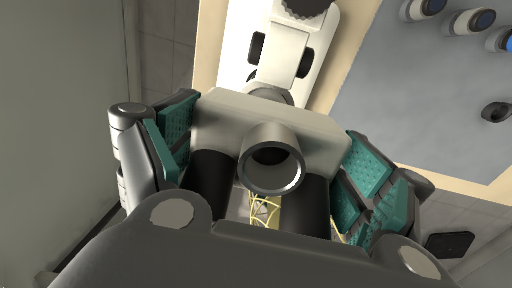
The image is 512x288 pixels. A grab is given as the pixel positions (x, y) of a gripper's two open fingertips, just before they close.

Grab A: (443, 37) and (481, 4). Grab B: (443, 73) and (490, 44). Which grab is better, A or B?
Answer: A

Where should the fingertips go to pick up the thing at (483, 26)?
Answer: [[454, 43], [469, 0]]

